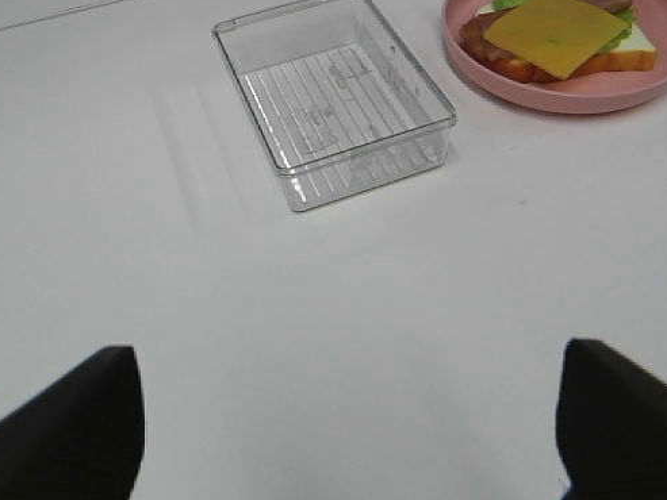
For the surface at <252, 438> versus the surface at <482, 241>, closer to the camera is the surface at <252, 438>.
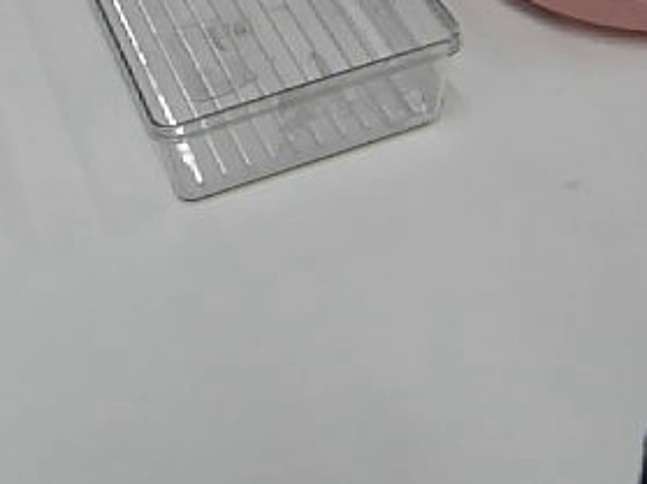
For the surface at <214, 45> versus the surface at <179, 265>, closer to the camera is the surface at <179, 265>.
